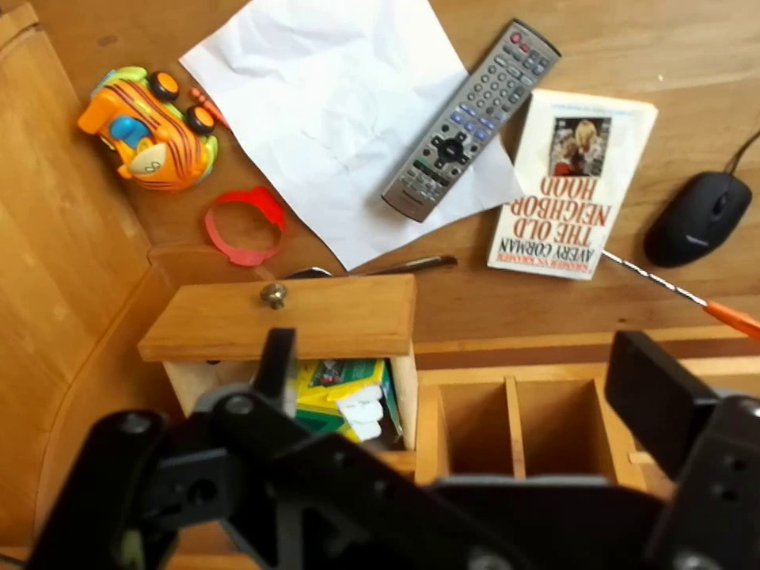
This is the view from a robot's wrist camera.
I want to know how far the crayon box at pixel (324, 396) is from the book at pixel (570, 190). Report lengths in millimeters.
301 mm
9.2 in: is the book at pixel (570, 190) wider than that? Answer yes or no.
no
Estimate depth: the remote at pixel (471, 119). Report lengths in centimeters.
51.0 cm
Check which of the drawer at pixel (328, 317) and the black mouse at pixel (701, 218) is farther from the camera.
the black mouse
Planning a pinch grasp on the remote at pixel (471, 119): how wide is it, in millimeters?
53 mm
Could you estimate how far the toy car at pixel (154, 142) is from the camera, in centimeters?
53.2 cm
